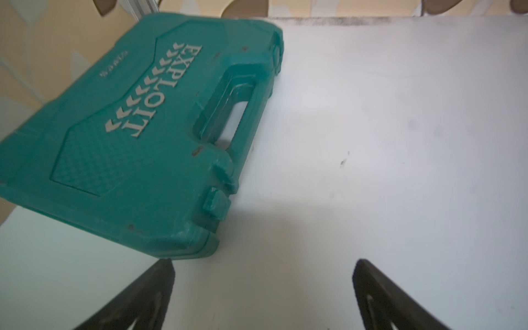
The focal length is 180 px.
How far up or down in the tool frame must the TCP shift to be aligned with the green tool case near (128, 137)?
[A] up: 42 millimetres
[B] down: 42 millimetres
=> [A]
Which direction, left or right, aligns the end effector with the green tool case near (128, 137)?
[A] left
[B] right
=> [A]
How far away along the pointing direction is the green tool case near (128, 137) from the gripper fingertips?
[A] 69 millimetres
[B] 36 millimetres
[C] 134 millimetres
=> [A]
